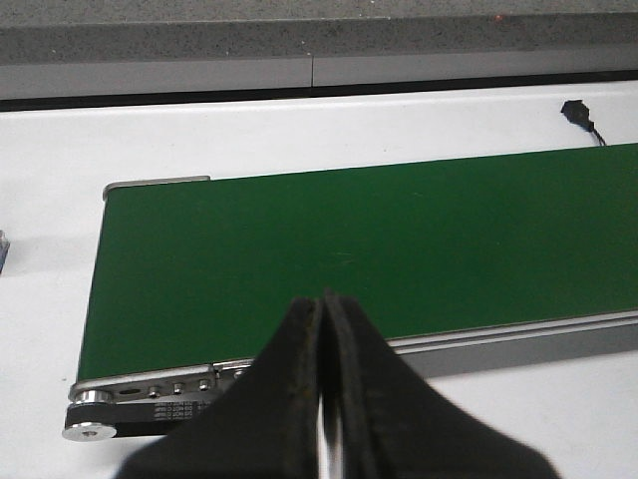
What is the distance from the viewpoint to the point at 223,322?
308 mm

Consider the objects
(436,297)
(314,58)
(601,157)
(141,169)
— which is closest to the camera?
(436,297)

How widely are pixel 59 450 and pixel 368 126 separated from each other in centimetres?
39.7

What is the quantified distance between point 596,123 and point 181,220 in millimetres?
460

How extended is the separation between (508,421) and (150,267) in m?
0.27

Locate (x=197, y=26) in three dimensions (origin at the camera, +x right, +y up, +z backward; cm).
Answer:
(-11.8, 18.4, -47.6)

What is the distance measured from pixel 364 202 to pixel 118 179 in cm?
24.9

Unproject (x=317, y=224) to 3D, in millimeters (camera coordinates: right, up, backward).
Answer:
(-2, -5, -360)

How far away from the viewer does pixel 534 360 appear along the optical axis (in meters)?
0.36

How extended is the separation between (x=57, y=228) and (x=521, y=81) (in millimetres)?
525

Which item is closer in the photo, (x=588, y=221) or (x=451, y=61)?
(x=588, y=221)

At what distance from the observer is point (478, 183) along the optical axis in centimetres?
38.9

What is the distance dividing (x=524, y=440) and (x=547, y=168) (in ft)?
0.68

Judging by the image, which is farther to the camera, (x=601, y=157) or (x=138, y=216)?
(x=601, y=157)

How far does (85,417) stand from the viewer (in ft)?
0.87

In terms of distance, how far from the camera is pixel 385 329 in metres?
0.31

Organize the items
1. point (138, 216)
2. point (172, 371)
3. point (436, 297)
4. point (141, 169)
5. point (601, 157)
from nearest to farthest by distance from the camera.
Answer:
point (172, 371) → point (436, 297) → point (138, 216) → point (601, 157) → point (141, 169)

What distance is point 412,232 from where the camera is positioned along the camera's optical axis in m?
0.36

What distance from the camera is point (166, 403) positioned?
0.28 meters

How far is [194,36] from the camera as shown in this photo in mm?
485

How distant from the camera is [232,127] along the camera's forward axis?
524 mm

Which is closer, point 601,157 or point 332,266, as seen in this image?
point 332,266

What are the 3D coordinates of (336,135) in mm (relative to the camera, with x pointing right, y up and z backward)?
(18, 88, -522)
